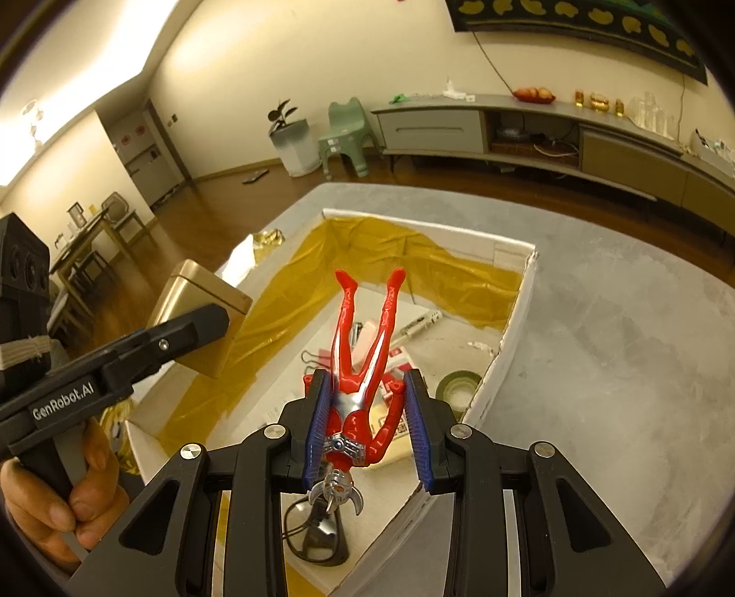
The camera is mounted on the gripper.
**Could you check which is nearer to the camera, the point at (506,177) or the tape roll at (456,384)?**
The tape roll at (456,384).

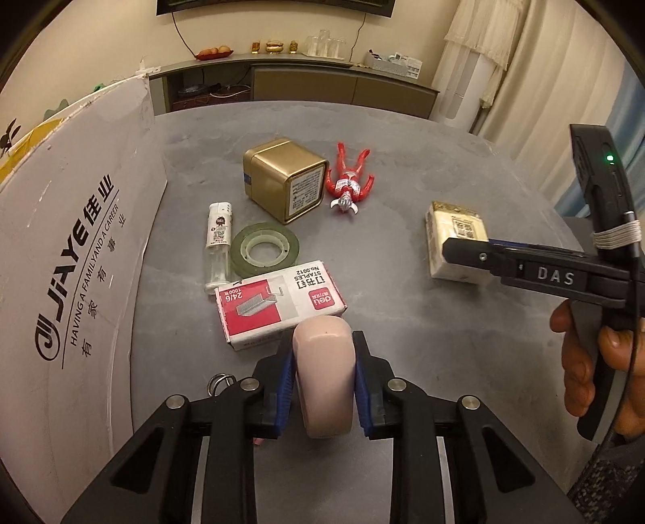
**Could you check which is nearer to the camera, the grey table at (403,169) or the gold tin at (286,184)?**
The gold tin.

